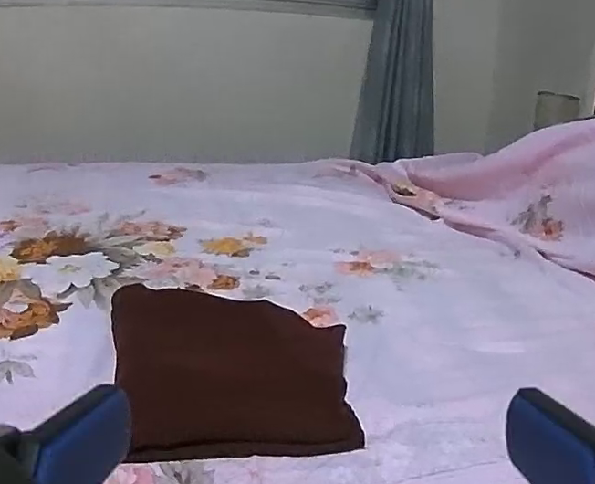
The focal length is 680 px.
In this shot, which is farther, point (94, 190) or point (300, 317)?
point (94, 190)

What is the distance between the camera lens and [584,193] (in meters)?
1.014

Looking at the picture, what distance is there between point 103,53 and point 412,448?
1.837 meters

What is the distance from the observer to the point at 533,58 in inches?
83.28

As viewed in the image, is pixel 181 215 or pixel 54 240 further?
pixel 181 215

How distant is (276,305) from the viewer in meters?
0.768

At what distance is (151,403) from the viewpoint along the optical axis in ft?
1.822

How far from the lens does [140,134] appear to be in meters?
2.137

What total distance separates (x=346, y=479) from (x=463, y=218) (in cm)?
73.7

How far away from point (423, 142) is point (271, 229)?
1.318m

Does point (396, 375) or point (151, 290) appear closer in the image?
point (396, 375)

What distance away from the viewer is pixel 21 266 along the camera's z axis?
0.850 m

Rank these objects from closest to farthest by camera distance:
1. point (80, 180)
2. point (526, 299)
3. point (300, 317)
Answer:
point (300, 317) < point (526, 299) < point (80, 180)

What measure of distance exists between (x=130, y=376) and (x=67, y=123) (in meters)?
1.655

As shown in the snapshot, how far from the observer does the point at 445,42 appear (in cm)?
230.0

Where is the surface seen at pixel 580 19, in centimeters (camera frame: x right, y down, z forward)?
(85.1, -67.1, 184.5)

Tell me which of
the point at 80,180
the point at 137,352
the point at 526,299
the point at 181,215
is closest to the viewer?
the point at 137,352

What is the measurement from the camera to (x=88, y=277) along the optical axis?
84.3 cm

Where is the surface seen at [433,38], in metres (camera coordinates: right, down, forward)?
(0.478, -0.716, 2.288)

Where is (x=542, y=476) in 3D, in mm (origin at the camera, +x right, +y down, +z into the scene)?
(46, 44, 116)

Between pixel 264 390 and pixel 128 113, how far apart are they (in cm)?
169.3

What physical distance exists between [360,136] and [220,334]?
66.54 inches

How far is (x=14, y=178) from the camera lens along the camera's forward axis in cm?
128.5
